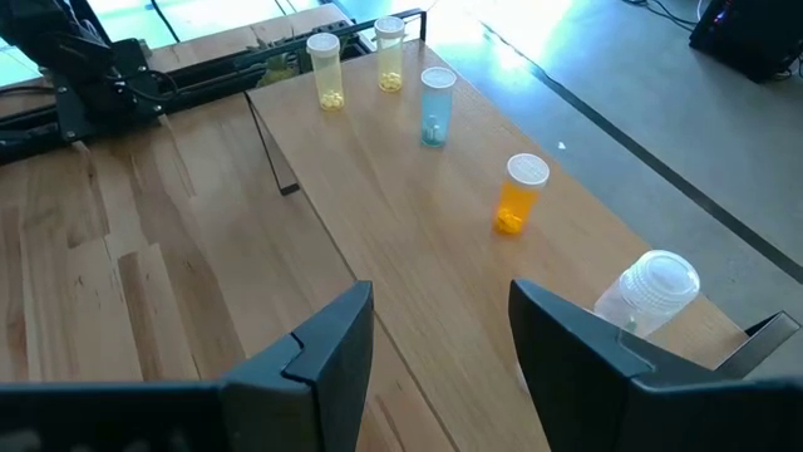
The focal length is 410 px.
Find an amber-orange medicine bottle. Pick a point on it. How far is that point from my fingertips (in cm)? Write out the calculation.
Where the fingertips would meet: at (449, 295), depth ~ 10.9 cm
Amber-orange medicine bottle: at (528, 168), depth ~ 25.5 cm
Forward = object depth - fingertip depth = 25.5 - 10.9 = 14.6 cm
Right of the fingertips ~ 6.4 cm
Down from the fingertips ~ -5.5 cm
Distance = sqrt(forward**2 + right**2 + down**2) = sqrt(14.6**2 + 6.4**2 + (-5.5)**2) = 16.9 cm
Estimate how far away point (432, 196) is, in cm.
31.8
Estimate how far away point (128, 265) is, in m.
0.439
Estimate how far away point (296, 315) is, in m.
0.412
